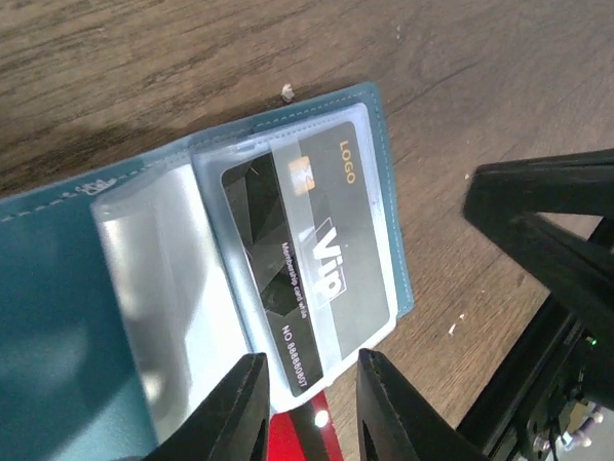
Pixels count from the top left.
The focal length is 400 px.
From the look of it, the dark card near x=307, y=258 is 13 centimeters from the camera.
From where the picture was taken, the point at x=406, y=47 is about 17 centimeters away.
Of the two, the point at x=291, y=69 and the card holder near x=40, y=319, the farther is the point at x=291, y=69.
A string stretched from the card holder near x=40, y=319 to the dark card near x=307, y=258 would measure 8 centimeters.
The distance from the camera to the point at x=180, y=1 is 11 centimeters.
The real-world distance between the point at x=291, y=69 and the point at x=577, y=30 is approximately 24 centimeters.
The extra depth of the point at x=577, y=30 over the point at x=128, y=10 is 16 centimeters.
From the viewpoint of this photo, the point at x=18, y=157 is 10 centimeters away.
